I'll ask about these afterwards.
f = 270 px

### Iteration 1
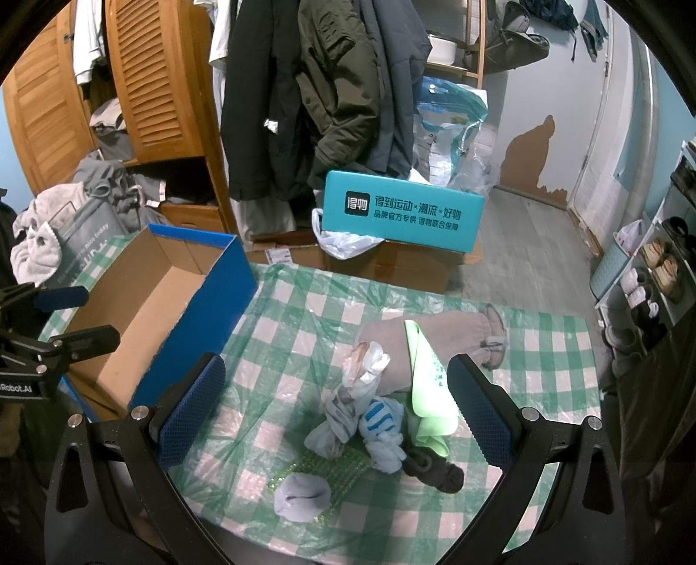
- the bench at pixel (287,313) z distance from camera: 388 millimeters

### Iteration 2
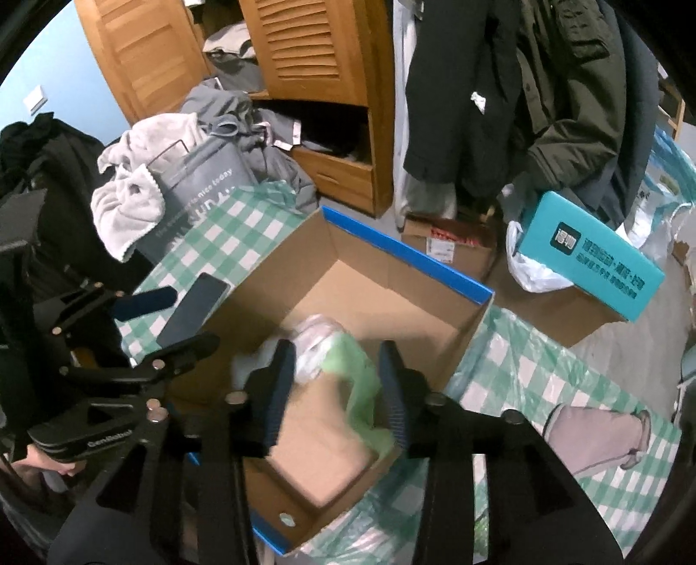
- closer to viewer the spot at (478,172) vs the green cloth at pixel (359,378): the green cloth at pixel (359,378)
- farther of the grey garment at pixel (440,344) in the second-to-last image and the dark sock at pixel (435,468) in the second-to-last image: the grey garment
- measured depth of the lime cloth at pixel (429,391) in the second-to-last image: 281 millimeters
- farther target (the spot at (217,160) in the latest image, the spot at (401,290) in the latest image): the spot at (217,160) in the latest image
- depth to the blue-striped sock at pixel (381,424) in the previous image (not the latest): 256 millimeters
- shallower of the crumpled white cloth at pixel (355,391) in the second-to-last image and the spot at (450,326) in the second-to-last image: the crumpled white cloth at pixel (355,391) in the second-to-last image
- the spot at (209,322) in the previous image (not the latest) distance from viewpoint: 311 millimeters
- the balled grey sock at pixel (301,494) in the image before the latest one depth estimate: 196 millimeters
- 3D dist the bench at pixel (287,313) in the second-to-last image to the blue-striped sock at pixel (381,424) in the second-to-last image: 207 millimeters
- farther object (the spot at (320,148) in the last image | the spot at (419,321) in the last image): the spot at (320,148) in the last image
